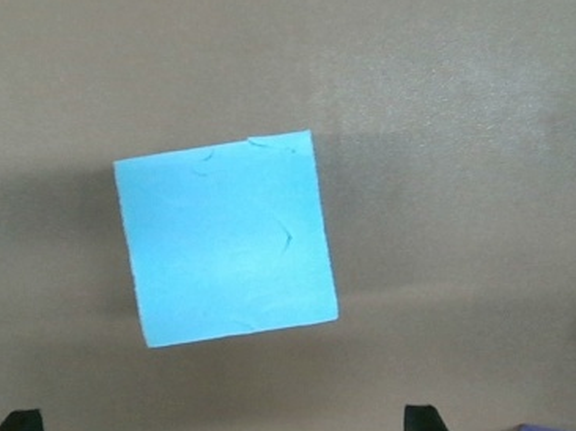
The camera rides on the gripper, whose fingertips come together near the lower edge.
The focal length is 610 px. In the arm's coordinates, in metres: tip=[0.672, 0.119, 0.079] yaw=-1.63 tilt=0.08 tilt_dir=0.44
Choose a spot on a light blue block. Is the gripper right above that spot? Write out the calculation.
Light blue block: pixel (225, 233)
Spot straight below the gripper: (244, 333)
Offset right in the image ≈ -0.001 m
Offset up in the image ≈ 0.047 m
Image right, in the arm's axes = (cos(yaw), sin(yaw)) = (cos(-1.63), sin(-1.63)) = (-0.059, -0.998)
Image up, in the arm's axes = (-sin(yaw), cos(yaw)) = (0.998, -0.059)
Move = offset right · image right + offset up · image up = -0.001 · (-0.059, -0.998) + 0.047 · (0.998, -0.059) = (0.047, -0.002) m
Target = tip + move = (0.672, 0.119) + (0.047, -0.002) = (0.719, 0.117) m
Distance to move = √(0.047² + (-0.002)²) = 0.047 m
Lined up (within 0.02 m)? 0.047 ≥ 0.02, so no
